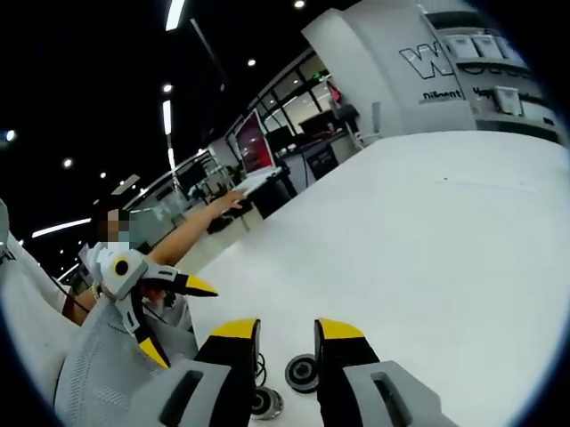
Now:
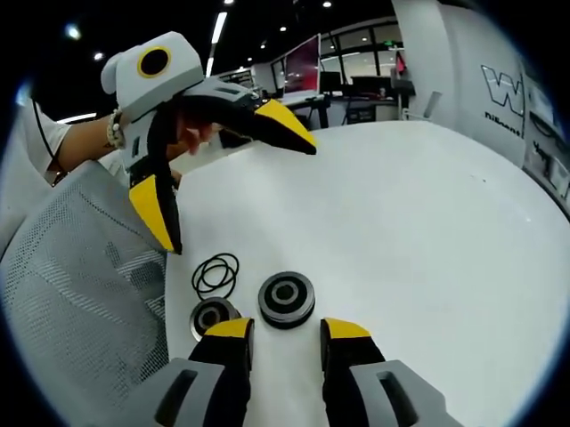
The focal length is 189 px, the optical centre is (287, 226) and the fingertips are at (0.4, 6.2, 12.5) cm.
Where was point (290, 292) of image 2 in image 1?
[306, 369]
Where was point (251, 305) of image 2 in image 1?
[282, 383]
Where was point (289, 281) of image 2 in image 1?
[305, 362]
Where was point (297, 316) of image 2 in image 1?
[314, 384]
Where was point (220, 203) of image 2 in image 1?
[231, 305]
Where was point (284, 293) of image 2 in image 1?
[302, 371]
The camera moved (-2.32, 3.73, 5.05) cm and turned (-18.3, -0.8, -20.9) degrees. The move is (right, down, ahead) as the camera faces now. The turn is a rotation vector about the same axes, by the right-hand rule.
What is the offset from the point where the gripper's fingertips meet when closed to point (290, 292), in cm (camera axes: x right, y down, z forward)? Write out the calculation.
Match in image 1: (306, 369)
Lens distortion: too large to triangulate
Estimated depth ≈ 13.1 cm
Right of the camera ≈ 0.2 cm
Down from the camera ≈ 4.8 cm
Offset = (right, down, depth) − fingertips = (0.2, 4.8, 13.1) − (0.4, 6.2, 12.5) = (-0.2, -1.4, 0.6) cm
Between the fingers? maybe
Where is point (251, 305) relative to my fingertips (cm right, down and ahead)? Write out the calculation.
Match in image 1: (282, 383)
Lens distortion: too large to triangulate
Estimated depth ≈ 14.6 cm
Right of the camera ≈ -3.0 cm
Down from the camera ≈ 6.6 cm
Offset = (right, down, depth) − fingertips = (-3.0, 6.6, 14.6) − (0.4, 6.2, 12.5) = (-3.4, 0.4, 2.1) cm
Between the fingers? no
